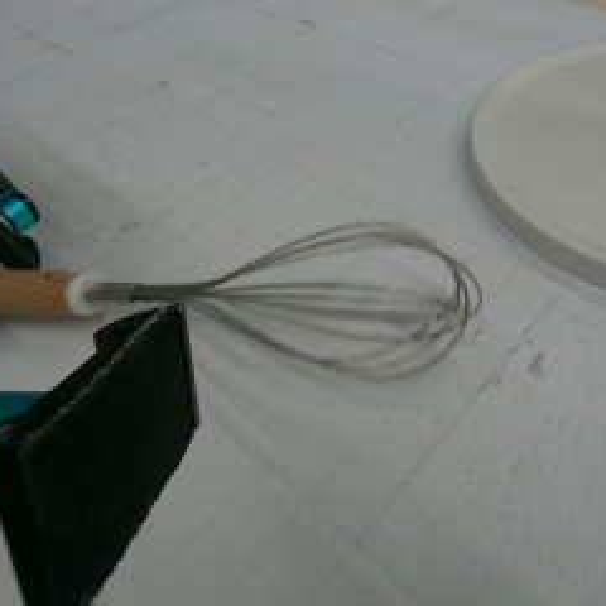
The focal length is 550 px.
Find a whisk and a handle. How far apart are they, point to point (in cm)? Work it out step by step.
Whisk: at (364, 326), depth ≈ 21.2 cm
Handle: at (1, 294), depth ≈ 21.9 cm
Difference across the image ≈ 14.7 cm
Depth difference = 21.9 - 21.2 = 0.7 cm
Straight-line distance = √(difference across the image² + depth difference²) = √(14.7² + 0.7²) = 14.7 cm
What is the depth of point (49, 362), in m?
0.21
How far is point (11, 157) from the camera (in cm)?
31.2
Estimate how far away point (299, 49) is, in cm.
37.9
